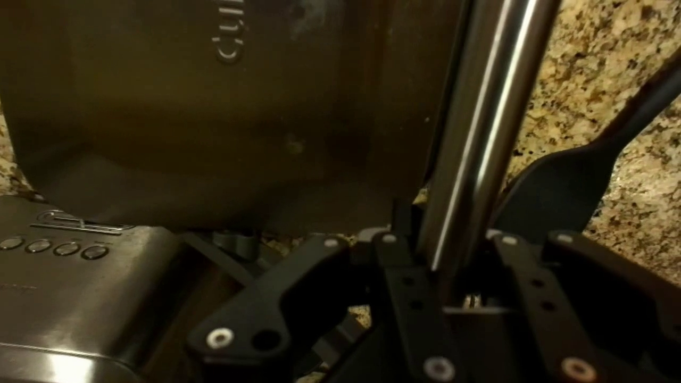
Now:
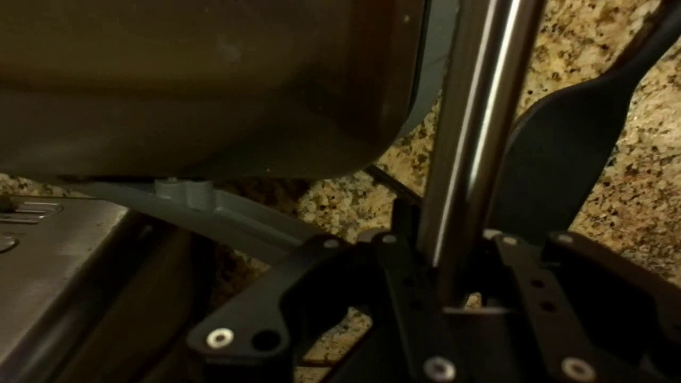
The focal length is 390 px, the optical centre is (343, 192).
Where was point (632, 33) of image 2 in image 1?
[616, 111]
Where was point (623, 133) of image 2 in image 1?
[608, 190]
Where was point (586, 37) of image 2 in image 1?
[578, 112]
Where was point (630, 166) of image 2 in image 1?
[613, 217]
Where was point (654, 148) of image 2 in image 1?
[634, 204]
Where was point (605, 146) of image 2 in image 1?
[592, 200]
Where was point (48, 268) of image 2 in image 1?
[135, 274]
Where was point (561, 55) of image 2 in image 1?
[557, 125]
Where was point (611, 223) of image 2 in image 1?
hidden
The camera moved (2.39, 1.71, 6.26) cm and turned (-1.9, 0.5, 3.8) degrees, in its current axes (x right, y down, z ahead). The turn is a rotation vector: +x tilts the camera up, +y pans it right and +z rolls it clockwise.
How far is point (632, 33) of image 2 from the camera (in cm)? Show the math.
Match in image 1: (616, 111)
Lens distortion: small
Corrected for the turn = (616, 111) rotated by (1.9, -0.5, -3.8) degrees = (607, 80)
Disparity in y = 80 − 33 = 47 px
Pixels from centre = 80 − 192 = -112 px
Depth = (focal length × move down − pixels from centre × move ahead) / disparity = (390 × 1.71 − (-112) × 6.26) / 47 = (666.9 − (-701.12)) / 47 = 1368.02 / 47 = 29.1 cm
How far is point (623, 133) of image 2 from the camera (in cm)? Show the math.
Match in image 1: (608, 190)
Lens distortion: small
Corrected for the turn = (608, 190) rotated by (1.9, -0.5, -3.8) degrees = (602, 160)
Disparity in y = 160 − 133 = 27 px
Pixels from centre = 160 − 192 = -32 px
Depth = (focal length × move down − pixels from centre × move ahead) / disparity = (390 × 1.71 − (-32) × 6.26) / 27 = (666.9 − (-200.32)) / 27 = 867.22 / 27 = 32.1 cm
